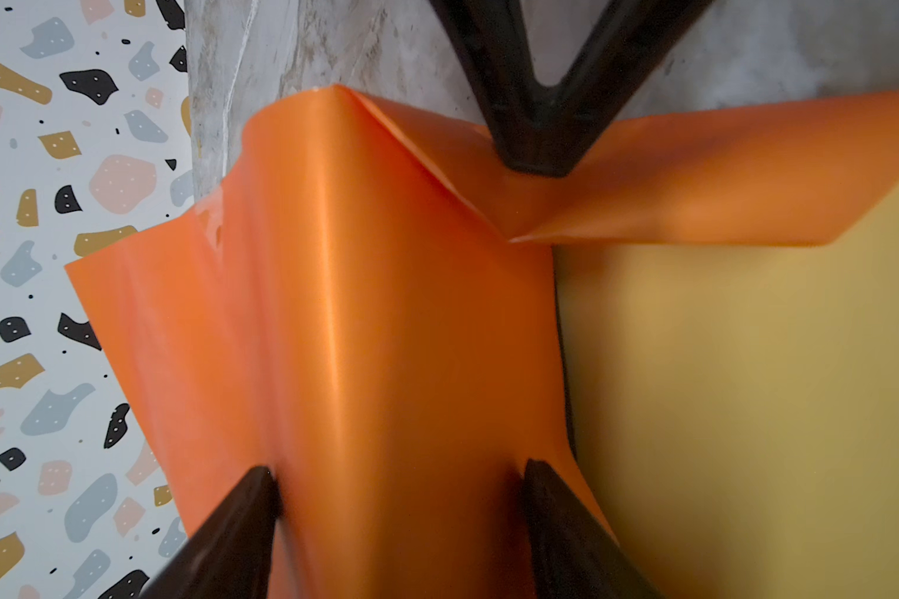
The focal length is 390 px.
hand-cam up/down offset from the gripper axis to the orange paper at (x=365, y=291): Up by 0.054 m.
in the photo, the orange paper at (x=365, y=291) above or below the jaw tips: Above.
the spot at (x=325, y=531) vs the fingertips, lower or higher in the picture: Lower.
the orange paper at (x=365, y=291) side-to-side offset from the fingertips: Left by 0.007 m.
